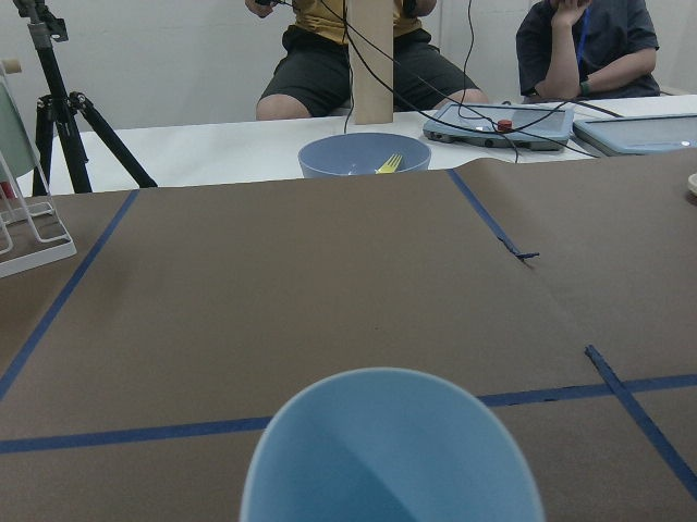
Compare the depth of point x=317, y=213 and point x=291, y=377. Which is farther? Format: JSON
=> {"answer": "point x=317, y=213"}
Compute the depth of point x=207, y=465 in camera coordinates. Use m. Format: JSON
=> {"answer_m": 0.282}
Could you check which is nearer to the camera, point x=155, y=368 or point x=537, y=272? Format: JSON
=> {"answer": "point x=155, y=368"}
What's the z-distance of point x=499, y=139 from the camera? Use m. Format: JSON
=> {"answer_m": 1.004}
